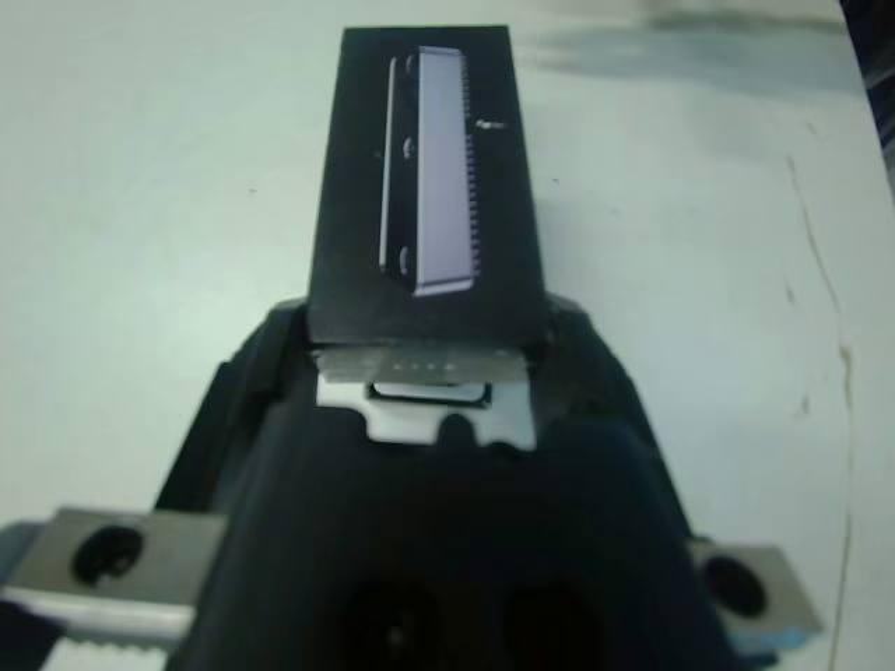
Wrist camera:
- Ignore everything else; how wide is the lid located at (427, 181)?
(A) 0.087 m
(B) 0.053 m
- B
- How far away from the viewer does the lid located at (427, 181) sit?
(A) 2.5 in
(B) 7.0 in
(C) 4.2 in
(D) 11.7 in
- C
